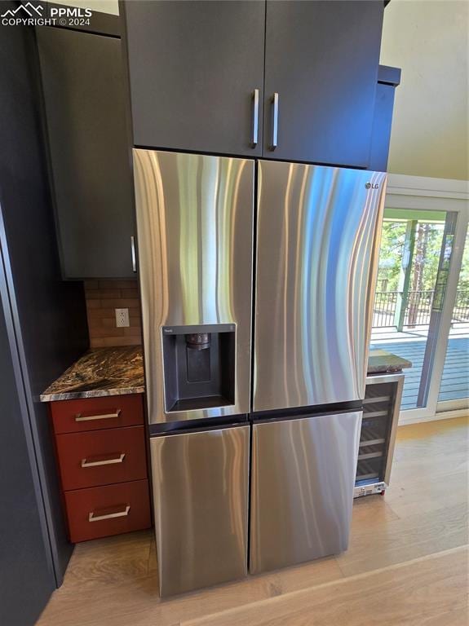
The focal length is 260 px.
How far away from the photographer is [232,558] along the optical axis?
3.95 feet

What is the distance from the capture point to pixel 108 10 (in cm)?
133

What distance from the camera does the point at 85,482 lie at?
1307 mm

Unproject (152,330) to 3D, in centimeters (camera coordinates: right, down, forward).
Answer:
(-29, 6, 92)

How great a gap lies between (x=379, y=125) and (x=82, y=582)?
2467mm

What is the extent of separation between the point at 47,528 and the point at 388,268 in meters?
2.80

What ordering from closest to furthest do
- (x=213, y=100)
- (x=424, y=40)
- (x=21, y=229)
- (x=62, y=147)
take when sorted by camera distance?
(x=213, y=100) → (x=21, y=229) → (x=62, y=147) → (x=424, y=40)

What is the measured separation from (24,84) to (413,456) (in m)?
3.36

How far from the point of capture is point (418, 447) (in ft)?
7.55

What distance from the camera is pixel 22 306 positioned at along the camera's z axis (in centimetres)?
102

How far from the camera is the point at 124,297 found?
5.66ft

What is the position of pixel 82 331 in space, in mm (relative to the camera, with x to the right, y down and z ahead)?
(-935, 113, 1630)

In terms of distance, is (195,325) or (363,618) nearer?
(195,325)

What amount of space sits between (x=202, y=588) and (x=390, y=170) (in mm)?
2767

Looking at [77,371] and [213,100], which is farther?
[77,371]

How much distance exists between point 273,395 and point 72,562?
1376 mm

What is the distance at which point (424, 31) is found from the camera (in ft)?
5.27

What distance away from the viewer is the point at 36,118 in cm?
116

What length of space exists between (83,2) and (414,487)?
348 cm

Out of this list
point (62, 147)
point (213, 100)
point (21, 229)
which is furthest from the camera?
point (62, 147)

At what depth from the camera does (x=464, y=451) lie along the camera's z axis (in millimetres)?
2242

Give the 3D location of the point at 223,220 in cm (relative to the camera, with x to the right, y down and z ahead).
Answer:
(-4, -32, 92)

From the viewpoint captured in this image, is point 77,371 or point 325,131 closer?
point 325,131
